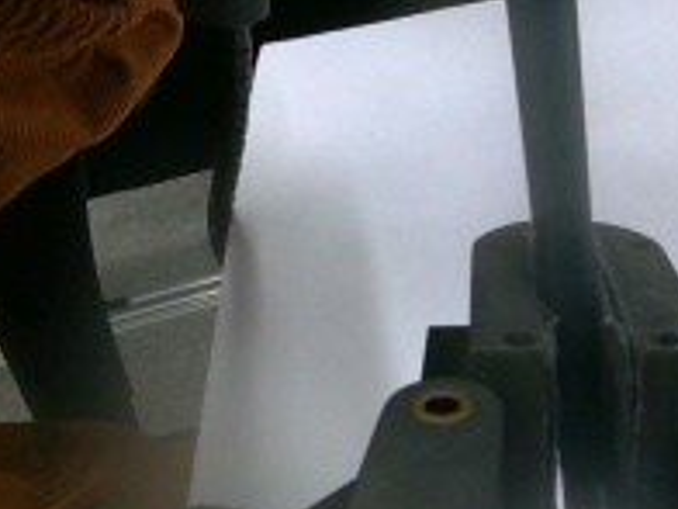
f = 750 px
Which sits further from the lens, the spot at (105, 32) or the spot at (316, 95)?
spot at (316, 95)
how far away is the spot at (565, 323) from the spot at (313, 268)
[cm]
23.9
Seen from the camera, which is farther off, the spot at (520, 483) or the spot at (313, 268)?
spot at (313, 268)
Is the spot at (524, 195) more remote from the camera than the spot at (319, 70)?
no
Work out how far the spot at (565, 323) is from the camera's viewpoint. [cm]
8.3
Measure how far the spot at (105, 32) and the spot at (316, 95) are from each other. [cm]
20.4
